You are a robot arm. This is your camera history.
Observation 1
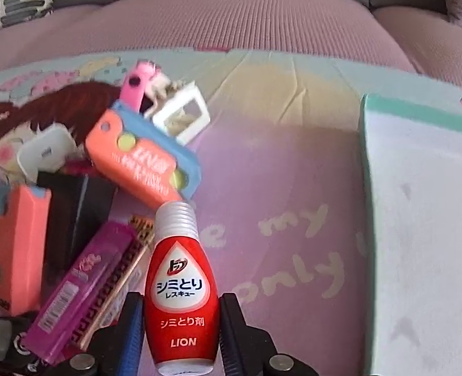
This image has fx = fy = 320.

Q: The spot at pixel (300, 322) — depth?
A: approximately 14.2 cm
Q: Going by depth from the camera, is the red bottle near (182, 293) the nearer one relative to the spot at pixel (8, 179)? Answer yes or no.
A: yes
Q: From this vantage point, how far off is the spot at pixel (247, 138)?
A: approximately 23.8 cm
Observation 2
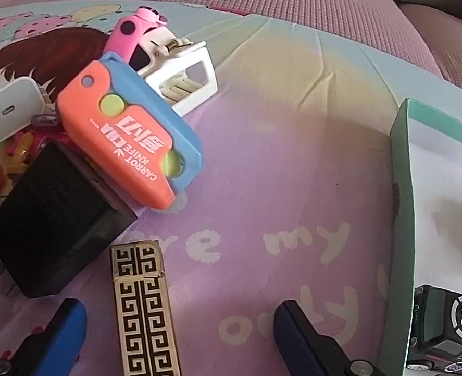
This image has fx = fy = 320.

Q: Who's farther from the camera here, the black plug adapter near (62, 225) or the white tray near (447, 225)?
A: the white tray
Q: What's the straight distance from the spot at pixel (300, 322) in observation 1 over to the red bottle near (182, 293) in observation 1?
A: approximately 7.0 cm
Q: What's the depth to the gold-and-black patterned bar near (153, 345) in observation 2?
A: approximately 9.8 cm
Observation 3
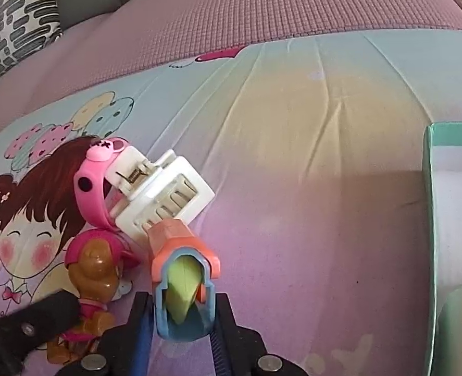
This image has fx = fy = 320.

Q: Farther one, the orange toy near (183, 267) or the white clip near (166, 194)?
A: the white clip
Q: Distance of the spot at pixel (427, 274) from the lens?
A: approximately 11.6 cm
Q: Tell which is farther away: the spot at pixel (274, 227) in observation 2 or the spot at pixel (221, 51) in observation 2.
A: the spot at pixel (221, 51) in observation 2
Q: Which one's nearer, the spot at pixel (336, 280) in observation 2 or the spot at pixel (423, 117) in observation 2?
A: the spot at pixel (336, 280) in observation 2
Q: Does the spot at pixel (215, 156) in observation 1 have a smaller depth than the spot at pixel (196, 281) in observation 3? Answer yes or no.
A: no
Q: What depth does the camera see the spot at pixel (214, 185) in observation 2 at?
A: approximately 15.9 cm
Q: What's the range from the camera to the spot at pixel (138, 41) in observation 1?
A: approximately 44.5 cm
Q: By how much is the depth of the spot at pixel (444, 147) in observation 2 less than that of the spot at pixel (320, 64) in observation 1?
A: 14.7 cm
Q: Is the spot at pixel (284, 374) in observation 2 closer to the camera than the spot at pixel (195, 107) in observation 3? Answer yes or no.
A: yes
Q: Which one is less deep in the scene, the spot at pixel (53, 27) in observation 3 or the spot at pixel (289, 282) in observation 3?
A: the spot at pixel (289, 282) in observation 3
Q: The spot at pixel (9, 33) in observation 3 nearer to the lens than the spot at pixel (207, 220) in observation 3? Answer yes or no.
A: no
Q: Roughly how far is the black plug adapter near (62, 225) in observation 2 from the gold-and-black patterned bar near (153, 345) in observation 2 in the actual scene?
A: approximately 5.3 cm
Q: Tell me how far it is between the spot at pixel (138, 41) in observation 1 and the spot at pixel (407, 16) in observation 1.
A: approximately 63.2 cm
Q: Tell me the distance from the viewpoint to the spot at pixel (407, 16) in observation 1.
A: approximately 61.7 cm
